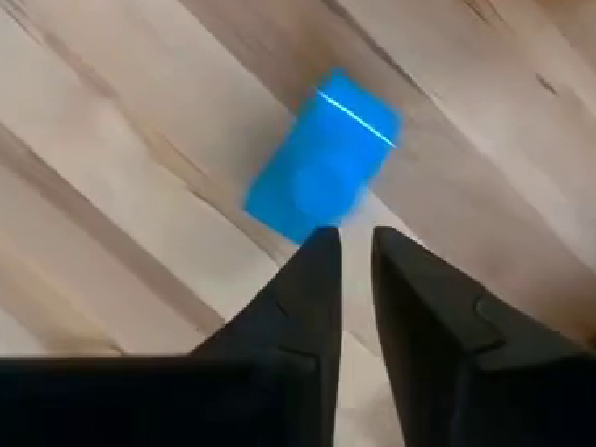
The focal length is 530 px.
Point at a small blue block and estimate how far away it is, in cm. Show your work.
Position in the image: (322, 170)
Opposite edges: (278, 232), (371, 94)
Apparent size = √((371 − 278)² + (232 − 94)²) = 166 px
True size ≈ 6.0 cm
Distance from the camera = focal length × true size / apparent size = 530 × 6.0 / 166 = 19.2 cm
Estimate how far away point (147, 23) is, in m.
0.208
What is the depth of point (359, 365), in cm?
24.3
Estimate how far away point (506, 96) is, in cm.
21.6
